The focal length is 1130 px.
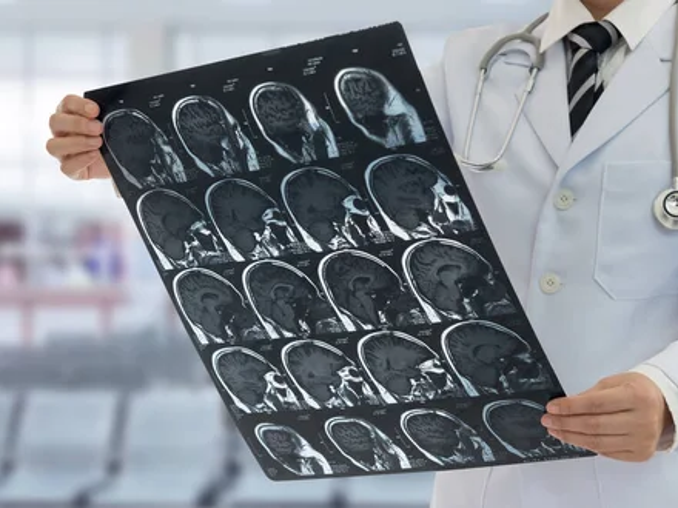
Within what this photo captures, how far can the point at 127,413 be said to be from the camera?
7.06 meters

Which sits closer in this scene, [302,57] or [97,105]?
[302,57]

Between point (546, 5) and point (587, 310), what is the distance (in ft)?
23.3

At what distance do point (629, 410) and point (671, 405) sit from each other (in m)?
0.04

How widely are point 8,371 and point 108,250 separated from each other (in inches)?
66.9

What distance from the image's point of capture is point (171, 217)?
1.06m

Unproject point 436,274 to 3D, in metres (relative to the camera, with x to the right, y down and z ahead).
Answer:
(0.08, 0.02, 0.93)

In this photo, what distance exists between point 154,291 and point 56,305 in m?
0.82

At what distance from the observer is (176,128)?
3.33 ft

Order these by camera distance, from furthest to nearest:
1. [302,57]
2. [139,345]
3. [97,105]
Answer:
[139,345], [97,105], [302,57]

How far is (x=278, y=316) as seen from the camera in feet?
3.41

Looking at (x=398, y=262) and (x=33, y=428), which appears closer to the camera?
(x=398, y=262)

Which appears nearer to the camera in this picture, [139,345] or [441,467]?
[441,467]

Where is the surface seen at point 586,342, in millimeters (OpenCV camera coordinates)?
(232, 83, 1052)

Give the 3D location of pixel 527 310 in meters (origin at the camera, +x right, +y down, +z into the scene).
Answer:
(0.18, 0.05, 1.08)

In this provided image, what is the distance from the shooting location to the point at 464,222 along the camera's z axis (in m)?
0.89

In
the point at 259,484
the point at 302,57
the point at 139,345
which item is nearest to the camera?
the point at 302,57

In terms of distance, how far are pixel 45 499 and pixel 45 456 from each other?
1.89 ft

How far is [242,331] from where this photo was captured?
1.06 meters

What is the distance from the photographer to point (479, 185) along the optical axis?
1127 mm

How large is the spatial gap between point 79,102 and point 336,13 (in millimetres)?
7572

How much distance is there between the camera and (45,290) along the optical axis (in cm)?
900

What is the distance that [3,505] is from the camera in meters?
6.08
